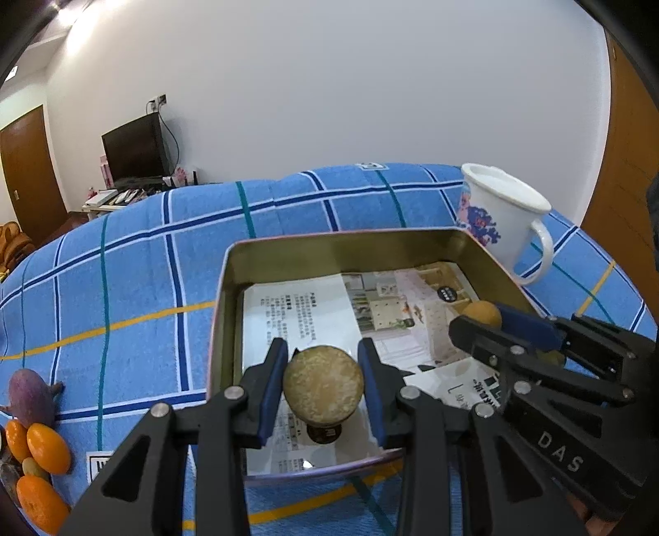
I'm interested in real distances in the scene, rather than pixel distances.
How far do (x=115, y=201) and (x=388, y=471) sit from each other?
205.4cm

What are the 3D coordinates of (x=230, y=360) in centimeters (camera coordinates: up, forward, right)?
(-4.7, 14.0, -5.5)

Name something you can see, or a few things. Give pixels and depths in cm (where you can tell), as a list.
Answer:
- round tan fruit (323, 384): 9.9 cm
- purple fruit (31, 398)
- open metal tin (223, 289): 14.3 cm
- blue plaid bedspread (136, 264): 18.5 cm

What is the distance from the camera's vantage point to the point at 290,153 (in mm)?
1134

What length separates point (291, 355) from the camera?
0.156 metres

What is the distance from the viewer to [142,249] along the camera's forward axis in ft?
0.619

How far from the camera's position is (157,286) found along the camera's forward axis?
0.615ft

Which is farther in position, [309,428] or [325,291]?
[325,291]

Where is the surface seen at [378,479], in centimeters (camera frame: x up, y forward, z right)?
(-10.4, 10.0, 2.9)

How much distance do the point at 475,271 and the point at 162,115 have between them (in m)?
1.835

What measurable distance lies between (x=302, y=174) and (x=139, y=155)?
5.573 feet

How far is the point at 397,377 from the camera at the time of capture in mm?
88

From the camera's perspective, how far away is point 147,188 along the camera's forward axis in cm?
130.1

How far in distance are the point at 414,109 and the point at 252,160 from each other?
0.862m

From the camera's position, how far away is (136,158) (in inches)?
47.68

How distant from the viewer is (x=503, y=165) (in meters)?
0.827

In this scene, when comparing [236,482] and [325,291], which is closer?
[236,482]

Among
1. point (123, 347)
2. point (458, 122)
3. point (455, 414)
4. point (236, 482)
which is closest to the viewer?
point (236, 482)
